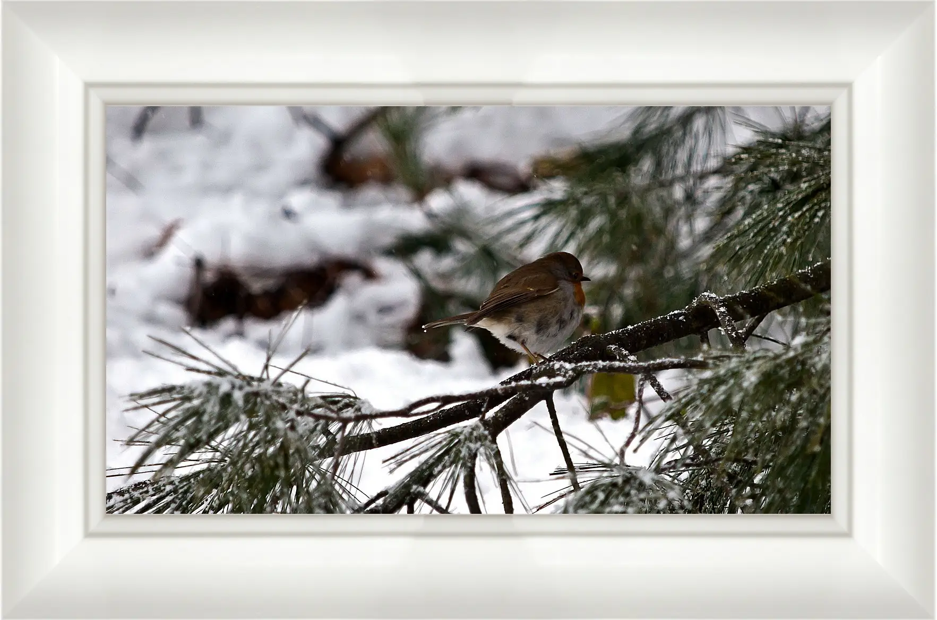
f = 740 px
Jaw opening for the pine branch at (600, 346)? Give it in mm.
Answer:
16
